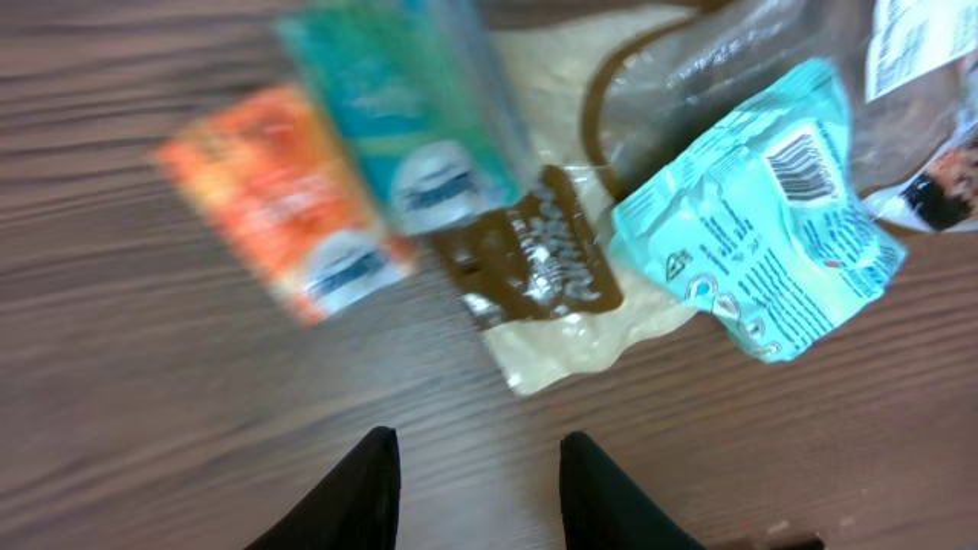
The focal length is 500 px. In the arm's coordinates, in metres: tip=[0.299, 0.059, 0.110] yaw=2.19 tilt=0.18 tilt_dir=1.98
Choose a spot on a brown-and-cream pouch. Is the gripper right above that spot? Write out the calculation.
Brown-and-cream pouch: pixel (534, 275)
Where the gripper would land: (438, 243)
Error right in the picture ≈ 0.036 m
Error up in the picture ≈ -0.013 m
Picture right, in the arm's axes = (cos(yaw), sin(yaw)) = (cos(2.19), sin(2.19)) = (-0.580, 0.814)
Picture up, in the arm's axes = (-sin(yaw), cos(yaw)) = (-0.814, -0.580)
Move = error right × picture right + error up × picture up = 0.036 × (-0.580, 0.814) + (-0.013) × (-0.814, -0.580) = (-0.010, 0.037) m
Goal = tip + move = (0.299, 0.059) + (-0.010, 0.037) = (0.289, 0.096) m
Distance to move = √((-0.010)² + 0.037²) = 0.038 m
Lined up (within 0.02 m)? 0.038 ≥ 0.02, so no
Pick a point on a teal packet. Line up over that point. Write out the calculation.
Teal packet: pixel (413, 106)
Where the gripper would land: (438, 243)
Error right in the picture ≈ -0.007 m
Error up in the picture ≈ 0.053 m
Picture right, in the arm's axes = (cos(yaw), sin(yaw)) = (cos(2.19), sin(2.19)) = (-0.580, 0.814)
Picture up, in the arm's axes = (-sin(yaw), cos(yaw)) = (-0.814, -0.580)
Move = error right × picture right + error up × picture up = -0.007 × (-0.580, 0.814) + 0.053 × (-0.814, -0.580) = (-0.039, -0.036) m
Goal = tip + move = (0.299, 0.059) + (-0.039, -0.036) = (0.260, 0.023) m
Distance to move = √((-0.039)² + (-0.036)²) = 0.053 m
Lined up before moving (within 0.02 m)? 0.053 ≥ 0.02, so no
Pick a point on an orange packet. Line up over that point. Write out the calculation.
Orange packet: pixel (291, 199)
Where the gripper would land: (438, 243)
Error right in the picture ≈ -0.046 m
Error up in the picture ≈ 0.024 m
Picture right, in the arm's axes = (cos(yaw), sin(yaw)) = (cos(2.19), sin(2.19)) = (-0.580, 0.814)
Picture up, in the arm's axes = (-sin(yaw), cos(yaw)) = (-0.814, -0.580)
Move = error right × picture right + error up × picture up = -0.046 × (-0.580, 0.814) + 0.024 × (-0.814, -0.580) = (0.007, -0.051) m
Goal = tip + move = (0.299, 0.059) + (0.007, -0.051) = (0.306, 0.008) m
Distance to move = √(0.007² + (-0.051)²) = 0.051 m
Lined up before moving (within 0.02 m)? 0.051 ≥ 0.02, so no
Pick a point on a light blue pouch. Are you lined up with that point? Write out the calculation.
Light blue pouch: pixel (764, 229)
Where the gripper would land: (438, 243)
Error right in the picture ≈ 0.104 m
Error up in the picture ≈ 0.014 m
Picture right, in the arm's axes = (cos(yaw), sin(yaw)) = (cos(2.19), sin(2.19)) = (-0.580, 0.814)
Picture up, in the arm's axes = (-sin(yaw), cos(yaw)) = (-0.814, -0.580)
Move = error right × picture right + error up × picture up = 0.104 × (-0.580, 0.814) + 0.014 × (-0.814, -0.580) = (-0.072, 0.077) m
Goal = tip + move = (0.299, 0.059) + (-0.072, 0.077) = (0.227, 0.136) m
Distance to move = √((-0.072)² + 0.077²) = 0.105 m
Lined up (within 0.02 m)? 0.105 ≥ 0.02, so no
